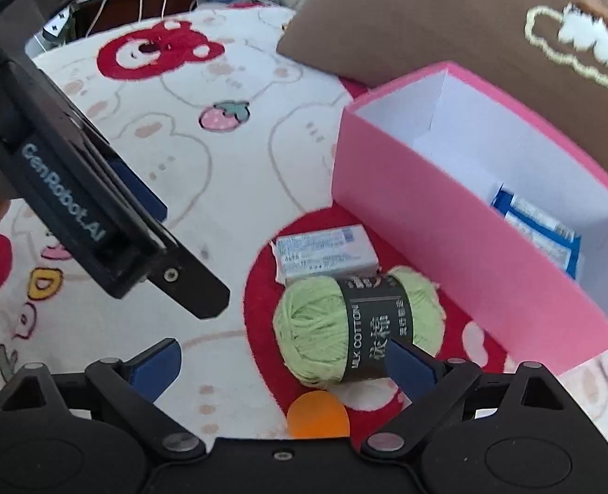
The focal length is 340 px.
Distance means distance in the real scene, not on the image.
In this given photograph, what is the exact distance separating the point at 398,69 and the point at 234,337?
1.296 ft

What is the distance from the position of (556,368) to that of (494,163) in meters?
0.257

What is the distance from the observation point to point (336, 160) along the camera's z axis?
0.304 meters

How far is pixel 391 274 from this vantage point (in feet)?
0.757

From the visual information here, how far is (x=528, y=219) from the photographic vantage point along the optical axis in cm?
32.6

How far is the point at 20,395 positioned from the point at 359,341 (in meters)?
0.172

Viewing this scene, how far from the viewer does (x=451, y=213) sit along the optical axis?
0.237 meters

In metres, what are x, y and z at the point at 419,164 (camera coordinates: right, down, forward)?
(0.083, -0.059, 0.235)

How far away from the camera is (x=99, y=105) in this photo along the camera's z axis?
0.402 m

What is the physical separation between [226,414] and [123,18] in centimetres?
120.5

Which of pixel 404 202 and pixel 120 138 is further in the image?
pixel 120 138

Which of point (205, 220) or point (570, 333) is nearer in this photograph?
point (570, 333)

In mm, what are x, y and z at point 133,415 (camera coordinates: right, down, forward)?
(-35, 35, 60)

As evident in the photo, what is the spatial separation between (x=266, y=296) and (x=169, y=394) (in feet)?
0.350

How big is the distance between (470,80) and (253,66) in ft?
1.078

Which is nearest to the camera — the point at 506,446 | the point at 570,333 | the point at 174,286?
the point at 506,446

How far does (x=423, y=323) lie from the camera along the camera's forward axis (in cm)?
20.5

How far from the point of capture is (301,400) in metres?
0.212

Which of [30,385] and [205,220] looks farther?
[205,220]

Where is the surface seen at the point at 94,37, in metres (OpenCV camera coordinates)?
(-0.421, -0.442, 0.524)

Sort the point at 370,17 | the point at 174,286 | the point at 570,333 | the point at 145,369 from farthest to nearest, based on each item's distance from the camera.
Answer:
the point at 370,17 → the point at 570,333 → the point at 174,286 → the point at 145,369

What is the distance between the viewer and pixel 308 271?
0.274 m

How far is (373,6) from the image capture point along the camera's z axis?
399 mm
